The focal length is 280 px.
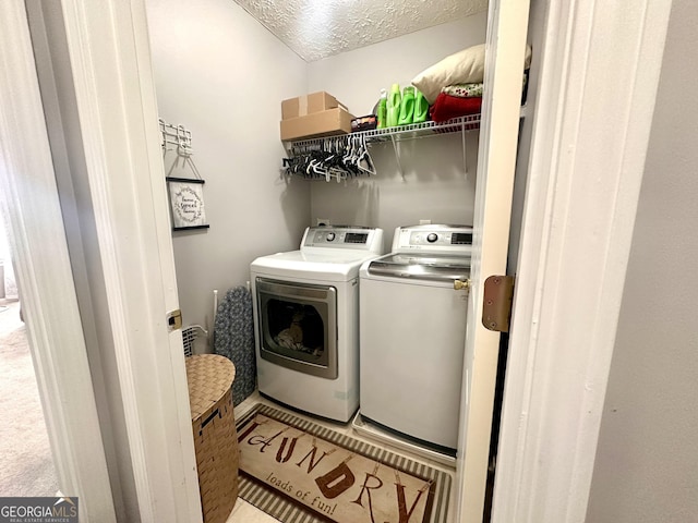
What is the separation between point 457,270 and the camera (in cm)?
130

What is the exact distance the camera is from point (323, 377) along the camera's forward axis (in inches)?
62.6

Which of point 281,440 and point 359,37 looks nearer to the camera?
point 281,440

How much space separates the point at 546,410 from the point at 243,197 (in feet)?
6.08

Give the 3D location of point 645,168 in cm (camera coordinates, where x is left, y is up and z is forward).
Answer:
(-37, 11, 34)

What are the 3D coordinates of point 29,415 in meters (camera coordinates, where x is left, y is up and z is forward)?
(1.91, -0.92, 1.65)

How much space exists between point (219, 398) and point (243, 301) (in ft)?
2.70

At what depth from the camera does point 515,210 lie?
57cm

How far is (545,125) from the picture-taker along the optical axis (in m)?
0.37

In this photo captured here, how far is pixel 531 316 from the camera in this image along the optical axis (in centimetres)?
41

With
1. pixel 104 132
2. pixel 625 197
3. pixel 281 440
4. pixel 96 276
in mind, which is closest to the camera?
pixel 625 197

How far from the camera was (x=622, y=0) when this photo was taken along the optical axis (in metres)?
0.30

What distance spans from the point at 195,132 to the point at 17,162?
1006mm

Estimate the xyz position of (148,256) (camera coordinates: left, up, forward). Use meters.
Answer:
(0.51, 0.01, 0.70)

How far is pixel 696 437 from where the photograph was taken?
1.13 ft

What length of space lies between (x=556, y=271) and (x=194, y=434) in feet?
3.73

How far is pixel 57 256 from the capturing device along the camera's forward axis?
2.28 feet

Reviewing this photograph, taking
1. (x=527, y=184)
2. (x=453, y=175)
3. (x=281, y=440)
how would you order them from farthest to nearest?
1. (x=453, y=175)
2. (x=281, y=440)
3. (x=527, y=184)

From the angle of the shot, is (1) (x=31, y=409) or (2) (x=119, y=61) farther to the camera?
(1) (x=31, y=409)

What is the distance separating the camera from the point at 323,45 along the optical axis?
206cm

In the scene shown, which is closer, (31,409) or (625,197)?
(625,197)

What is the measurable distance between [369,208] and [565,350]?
1.93 metres

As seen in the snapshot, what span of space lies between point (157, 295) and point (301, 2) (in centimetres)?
187
